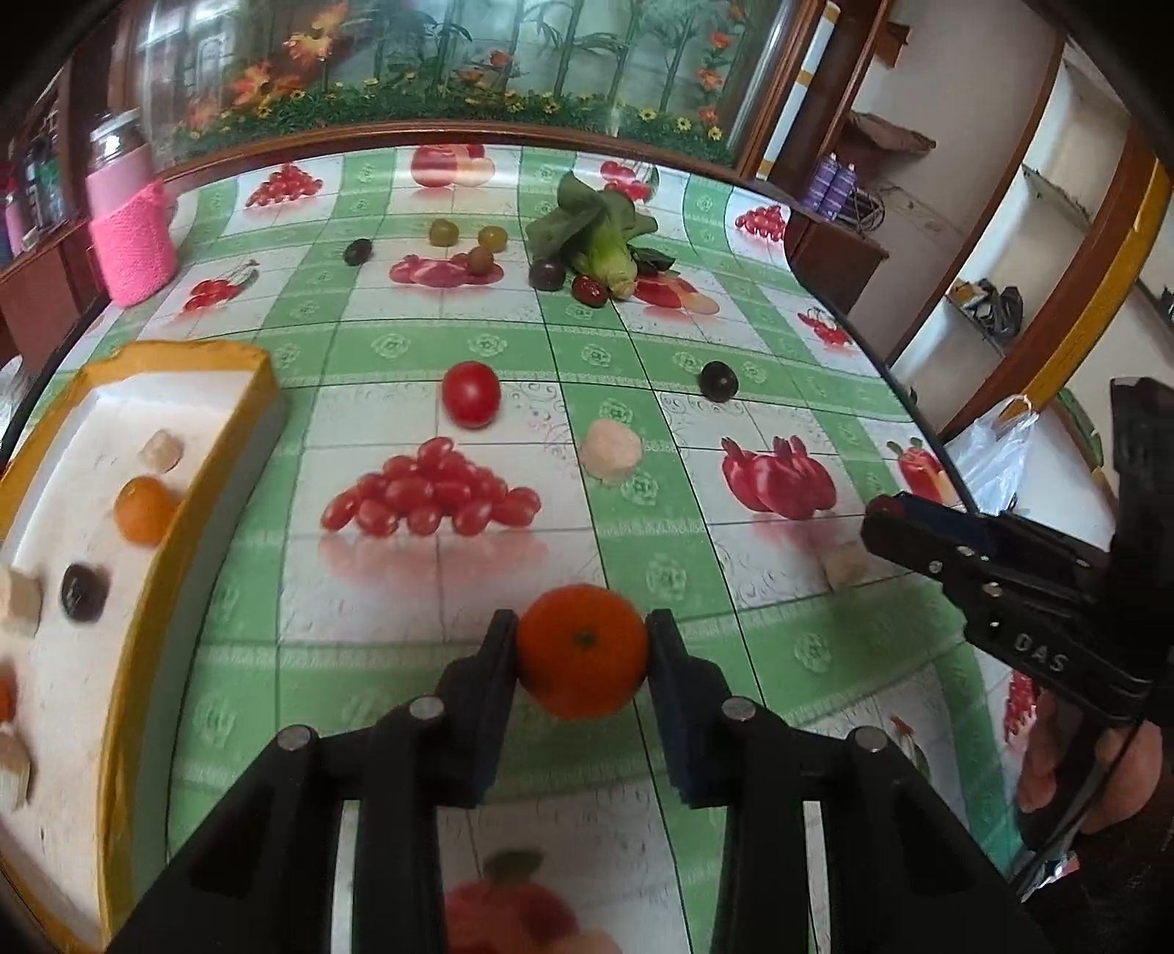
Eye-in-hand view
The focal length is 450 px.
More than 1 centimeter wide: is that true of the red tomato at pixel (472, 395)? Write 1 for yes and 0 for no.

1

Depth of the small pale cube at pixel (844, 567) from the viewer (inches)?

Looks like 8.5 inches.

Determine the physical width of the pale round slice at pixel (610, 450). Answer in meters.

0.028 meters

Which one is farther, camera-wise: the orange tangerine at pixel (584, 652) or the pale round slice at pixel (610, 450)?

The pale round slice, I'd say.

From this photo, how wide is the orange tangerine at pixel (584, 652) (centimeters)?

3.1 centimeters wide.

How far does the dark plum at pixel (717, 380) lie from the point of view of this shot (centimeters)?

It's roughly 26.3 centimeters from the lens.

